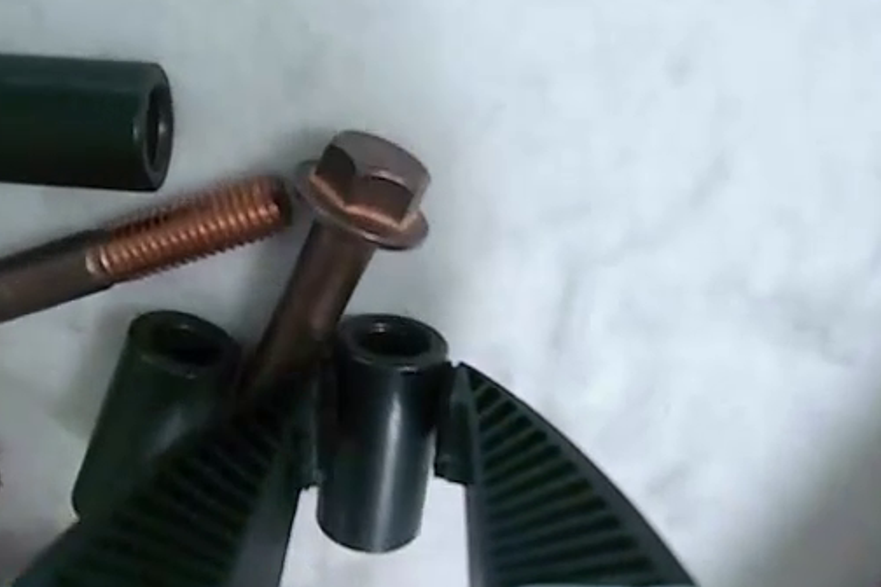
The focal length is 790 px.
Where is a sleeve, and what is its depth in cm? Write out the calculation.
Location: (383, 451)
Opposite edges: (364, 550), (398, 317)
Apparent size = sqrt((398 - 364)**2 + (550 - 317)**2) = 235 px
Actual size ~ 3.7 cm
Distance = focal length * actual size / apparent size = 790 * 3.7 / 235 = 12.4 cm
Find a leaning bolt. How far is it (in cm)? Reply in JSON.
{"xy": [313, 285], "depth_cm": 11.5}
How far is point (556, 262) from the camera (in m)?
0.120
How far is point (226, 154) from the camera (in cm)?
11.4
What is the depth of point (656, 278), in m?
0.121
